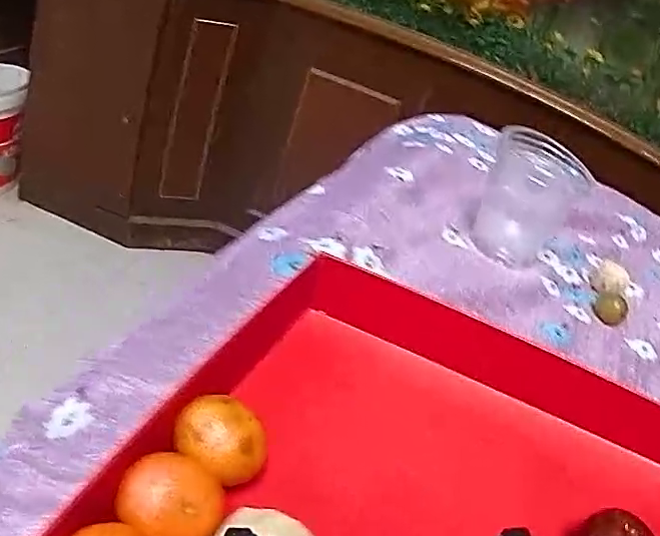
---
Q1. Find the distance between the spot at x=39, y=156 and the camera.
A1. Roughly 1588 mm from the viewpoint.

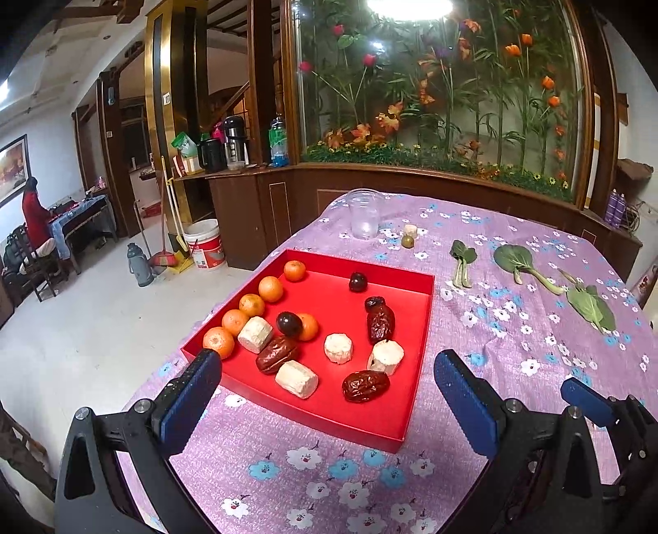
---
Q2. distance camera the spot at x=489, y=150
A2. Looks like 1065 mm.

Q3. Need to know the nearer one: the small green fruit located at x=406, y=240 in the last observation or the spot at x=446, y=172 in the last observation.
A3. The small green fruit located at x=406, y=240 in the last observation is the nearer one.

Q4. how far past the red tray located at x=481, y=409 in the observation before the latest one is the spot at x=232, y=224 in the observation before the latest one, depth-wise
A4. By about 1415 mm.

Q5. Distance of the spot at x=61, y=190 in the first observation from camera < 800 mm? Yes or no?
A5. no

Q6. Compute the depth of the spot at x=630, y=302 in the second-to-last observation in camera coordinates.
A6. Roughly 463 mm.

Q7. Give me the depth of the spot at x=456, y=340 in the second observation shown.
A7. That's 269 mm.

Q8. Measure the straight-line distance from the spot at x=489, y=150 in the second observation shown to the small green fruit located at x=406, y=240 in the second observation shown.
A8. Just about 1154 mm.

